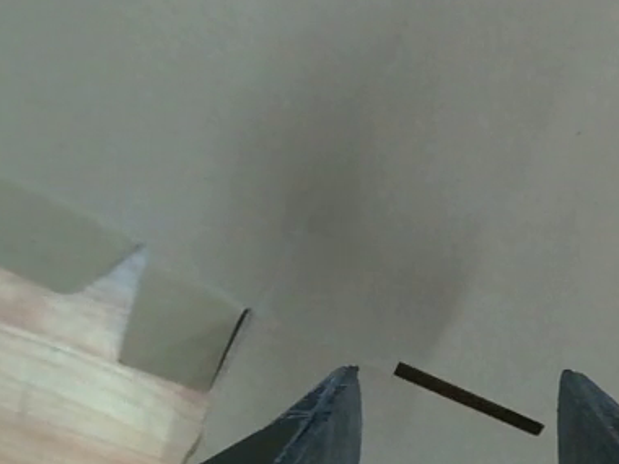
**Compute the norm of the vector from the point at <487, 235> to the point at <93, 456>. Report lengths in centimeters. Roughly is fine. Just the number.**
13

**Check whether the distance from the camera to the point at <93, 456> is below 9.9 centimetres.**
no

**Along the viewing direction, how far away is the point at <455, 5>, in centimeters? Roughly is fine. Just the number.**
20

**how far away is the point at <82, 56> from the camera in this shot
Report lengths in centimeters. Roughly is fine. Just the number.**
20

